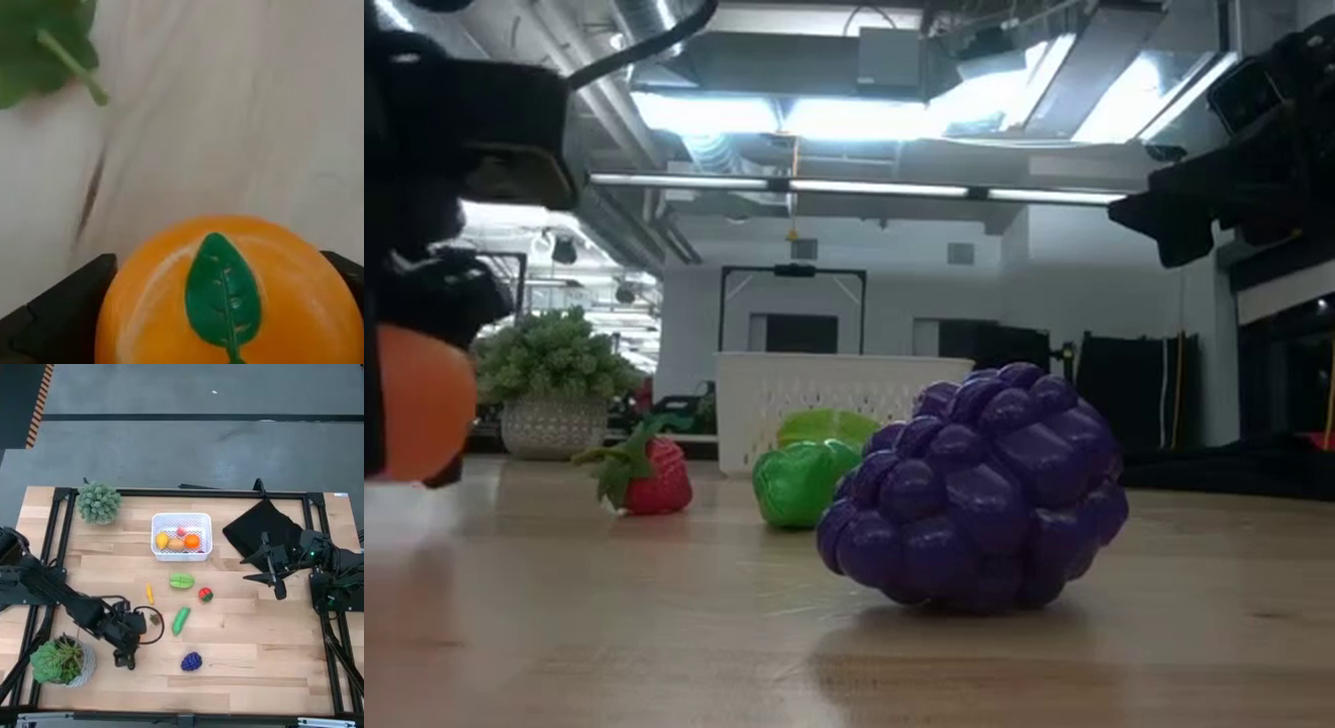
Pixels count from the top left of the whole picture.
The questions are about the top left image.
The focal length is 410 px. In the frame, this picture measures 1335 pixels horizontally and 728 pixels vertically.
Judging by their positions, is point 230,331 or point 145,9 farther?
point 145,9

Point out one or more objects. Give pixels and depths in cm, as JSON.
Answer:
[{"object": "small strawberry", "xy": [19, 24], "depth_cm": 9.3}]

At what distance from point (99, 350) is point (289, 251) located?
3.9 centimetres

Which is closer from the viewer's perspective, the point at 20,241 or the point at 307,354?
the point at 307,354

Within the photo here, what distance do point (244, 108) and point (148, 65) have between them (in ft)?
0.106

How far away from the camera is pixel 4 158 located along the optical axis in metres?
0.116

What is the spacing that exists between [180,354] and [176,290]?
11mm

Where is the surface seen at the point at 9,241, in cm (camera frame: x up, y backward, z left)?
(-1.7, -11.4, 4.9)

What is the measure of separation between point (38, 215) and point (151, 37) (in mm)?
63

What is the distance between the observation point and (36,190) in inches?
4.59

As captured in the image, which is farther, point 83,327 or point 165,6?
point 165,6

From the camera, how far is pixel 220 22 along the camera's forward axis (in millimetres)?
130

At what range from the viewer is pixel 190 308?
7.0 centimetres

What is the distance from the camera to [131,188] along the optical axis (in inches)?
4.76

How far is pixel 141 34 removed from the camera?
0.125 metres

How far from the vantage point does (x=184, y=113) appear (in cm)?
12.5

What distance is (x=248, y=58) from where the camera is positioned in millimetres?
130

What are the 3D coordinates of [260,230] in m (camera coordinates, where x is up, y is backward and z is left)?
(-0.009, -0.080, -0.015)
